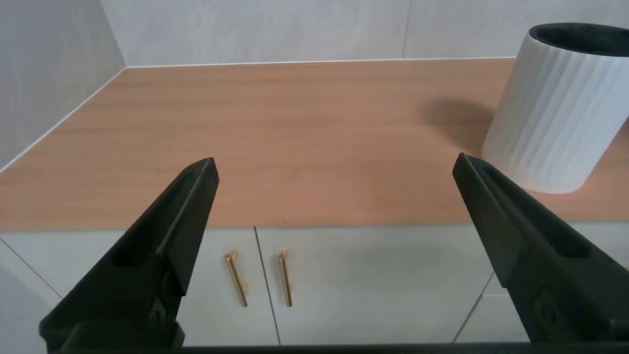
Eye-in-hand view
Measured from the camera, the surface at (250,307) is six hundred two millimetres away.
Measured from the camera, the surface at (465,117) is six hundred twenty-two millimetres away.
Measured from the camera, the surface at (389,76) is seven hundred eighty-nine millimetres away.
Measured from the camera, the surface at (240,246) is four hundred fifty-eight millimetres away.
